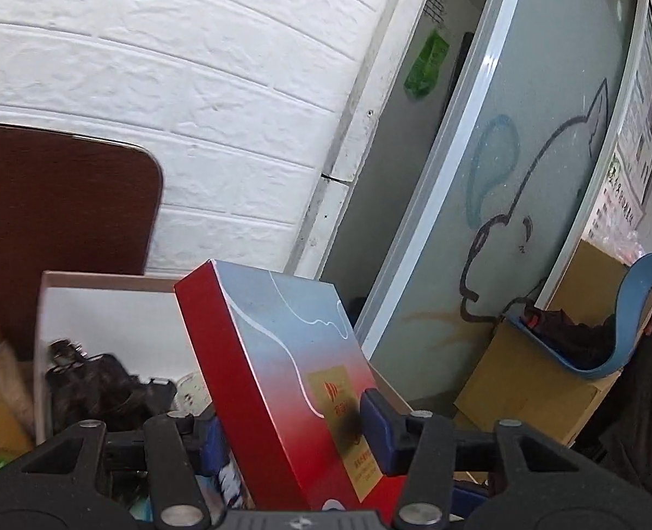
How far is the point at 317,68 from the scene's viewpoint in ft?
1.344

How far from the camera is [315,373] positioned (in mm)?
134

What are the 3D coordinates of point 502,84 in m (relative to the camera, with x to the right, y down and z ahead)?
(0.283, -0.292, 0.558)

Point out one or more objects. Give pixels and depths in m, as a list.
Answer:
- red box (301, 394): 0.122 m
- open white carton (88, 312): 0.300 m
- white brick wall (143, 67): 0.308 m

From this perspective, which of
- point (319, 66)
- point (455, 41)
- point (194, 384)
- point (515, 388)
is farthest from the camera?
point (455, 41)

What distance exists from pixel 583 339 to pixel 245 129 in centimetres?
81.3

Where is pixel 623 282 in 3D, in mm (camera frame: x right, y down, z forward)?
(539, 18, 587)

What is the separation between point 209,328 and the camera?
117 mm

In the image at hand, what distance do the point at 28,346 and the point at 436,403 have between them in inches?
34.57

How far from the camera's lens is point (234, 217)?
1.425 feet

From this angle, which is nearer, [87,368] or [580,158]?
[87,368]

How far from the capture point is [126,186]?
30.6 centimetres

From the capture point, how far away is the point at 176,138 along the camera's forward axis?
1.174 feet

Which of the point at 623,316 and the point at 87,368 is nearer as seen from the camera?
the point at 87,368

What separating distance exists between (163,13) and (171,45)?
0.034 meters

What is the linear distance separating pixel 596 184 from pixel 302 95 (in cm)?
91.8

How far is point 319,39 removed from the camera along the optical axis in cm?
39.5

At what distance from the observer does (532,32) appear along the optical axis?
0.555 metres
